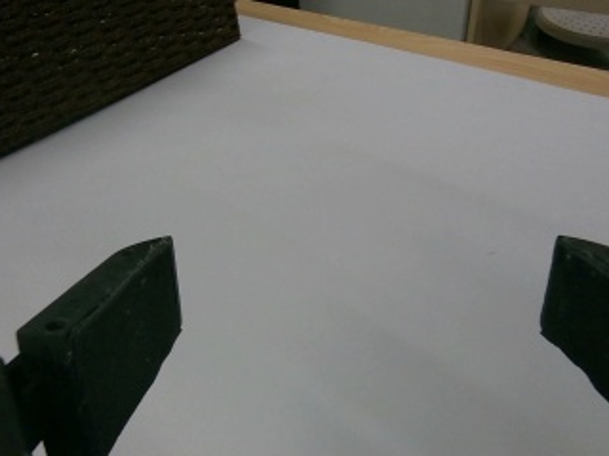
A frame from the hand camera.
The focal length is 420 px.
9 cm: is the spot at (101, 407) farther than that from the camera? True or false? False.
Depth estimate for the spot at (275, 272), please. I need it in centimeters. ~26.2 cm.
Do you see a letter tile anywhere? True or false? False.
What's the distance from my viewpoint to the basket wall near (63, 76) (centimeters)? ~39.6 cm.
